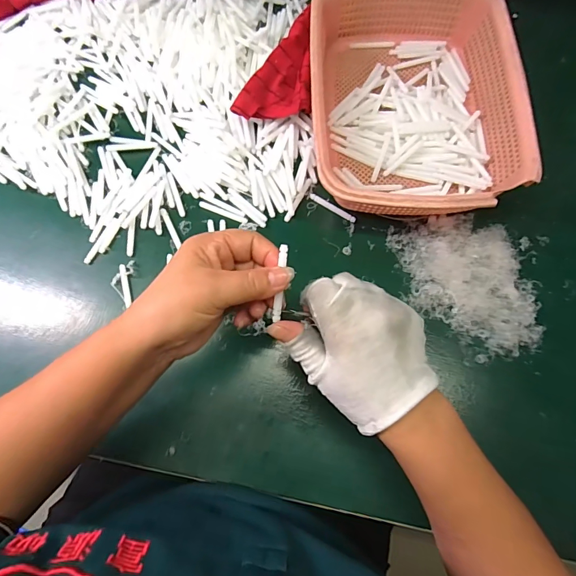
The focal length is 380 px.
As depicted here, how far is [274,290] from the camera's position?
11.12 inches

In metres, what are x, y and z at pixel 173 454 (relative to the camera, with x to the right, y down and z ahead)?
(-0.108, 0.157, 0.366)

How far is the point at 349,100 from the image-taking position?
46.4 cm

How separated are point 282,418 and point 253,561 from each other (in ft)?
0.530

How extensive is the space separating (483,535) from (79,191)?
505 millimetres

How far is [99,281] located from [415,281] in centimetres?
33.9

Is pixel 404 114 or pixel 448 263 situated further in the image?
pixel 404 114

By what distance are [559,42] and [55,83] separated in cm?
65.7

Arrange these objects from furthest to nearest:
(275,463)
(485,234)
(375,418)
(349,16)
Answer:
1. (349,16)
2. (485,234)
3. (275,463)
4. (375,418)

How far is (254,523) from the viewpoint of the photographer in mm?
244

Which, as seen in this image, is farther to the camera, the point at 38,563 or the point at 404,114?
the point at 404,114

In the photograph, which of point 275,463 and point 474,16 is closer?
point 275,463

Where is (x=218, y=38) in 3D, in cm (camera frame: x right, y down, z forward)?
(-8.8, -31.4, 48.0)

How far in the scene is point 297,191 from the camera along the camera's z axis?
43.8 cm

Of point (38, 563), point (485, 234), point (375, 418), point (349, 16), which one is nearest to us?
point (38, 563)

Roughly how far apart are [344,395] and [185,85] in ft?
1.375

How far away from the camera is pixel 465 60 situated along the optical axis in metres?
0.472

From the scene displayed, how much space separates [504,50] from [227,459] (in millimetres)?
510

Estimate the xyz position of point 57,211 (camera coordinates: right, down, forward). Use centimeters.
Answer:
(-26.2, -8.7, 44.0)

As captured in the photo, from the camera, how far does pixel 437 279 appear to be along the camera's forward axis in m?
0.396

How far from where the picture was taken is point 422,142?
43.6 cm

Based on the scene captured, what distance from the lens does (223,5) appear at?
0.501 metres

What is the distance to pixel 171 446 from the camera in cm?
36.8
